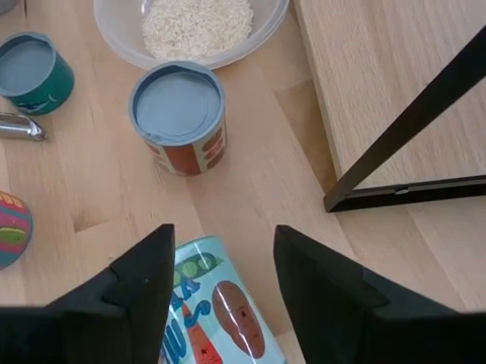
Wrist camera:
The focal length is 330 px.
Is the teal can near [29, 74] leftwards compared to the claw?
Yes
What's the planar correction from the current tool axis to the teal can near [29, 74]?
15.1 cm left and 4.4 cm up
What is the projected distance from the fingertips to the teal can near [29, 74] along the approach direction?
19.3 cm
